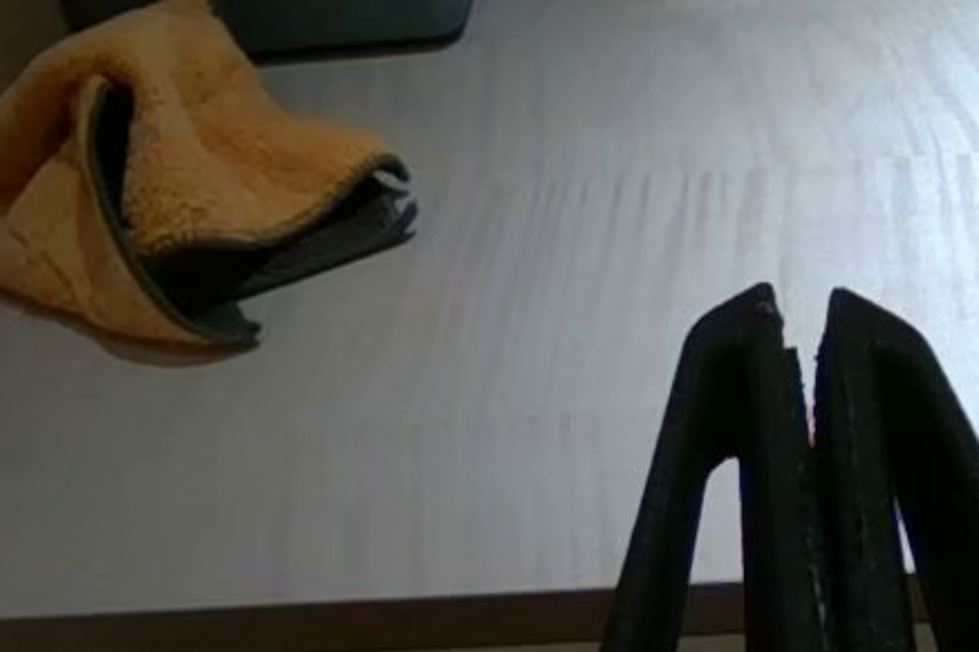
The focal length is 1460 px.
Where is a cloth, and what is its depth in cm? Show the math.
Pixel: (162, 193)
Edge pixels: (20, 79), (273, 286)
Span in pixels = sqrt((273 - 20)^2 + (286 - 79)^2) = 327 px
Actual span ≈ 10.8 cm
Distance from the camera = focal length * actual span / span in pixels = 1460 * 10.8 / 327 = 48.2 cm
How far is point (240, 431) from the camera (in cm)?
42.9
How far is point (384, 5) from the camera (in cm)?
59.9
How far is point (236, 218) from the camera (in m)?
0.475
